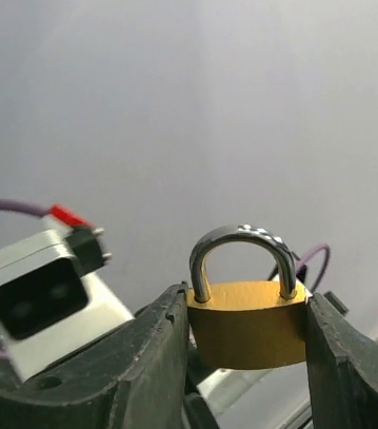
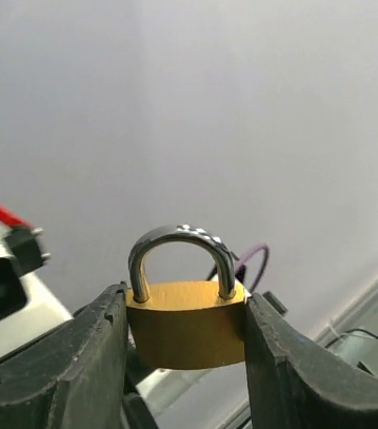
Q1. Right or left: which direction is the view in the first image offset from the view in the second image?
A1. left

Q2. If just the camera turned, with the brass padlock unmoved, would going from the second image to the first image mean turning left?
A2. yes

